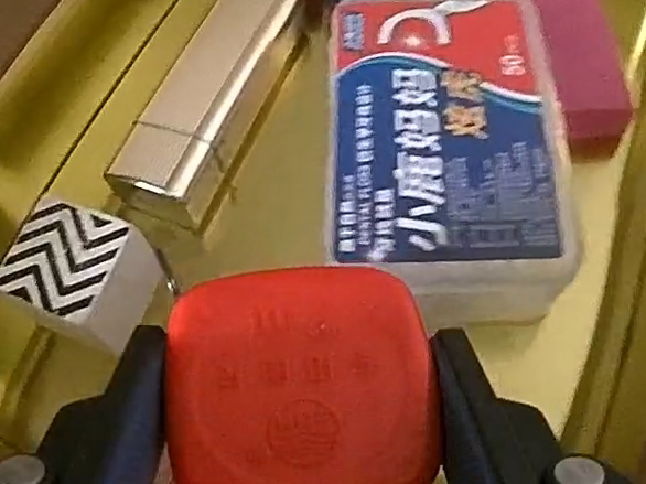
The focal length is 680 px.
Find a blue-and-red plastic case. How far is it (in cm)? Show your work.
Position in the image: (445, 148)
Opposite edges: (330, 159), (568, 159)
Span in pixels = 568 - 330 = 238 px
Actual span ≈ 6.1 cm
Depth = focal length · actual span / span in pixels = 680 · 6.1 / 238 = 17.4 cm
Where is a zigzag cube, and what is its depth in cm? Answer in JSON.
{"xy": [76, 269], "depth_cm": 16.6}
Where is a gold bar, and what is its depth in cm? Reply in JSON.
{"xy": [211, 105], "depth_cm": 19.9}
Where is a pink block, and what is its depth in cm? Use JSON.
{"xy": [573, 50], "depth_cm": 20.1}
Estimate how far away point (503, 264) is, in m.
0.150
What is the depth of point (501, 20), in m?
0.187
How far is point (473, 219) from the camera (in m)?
0.156
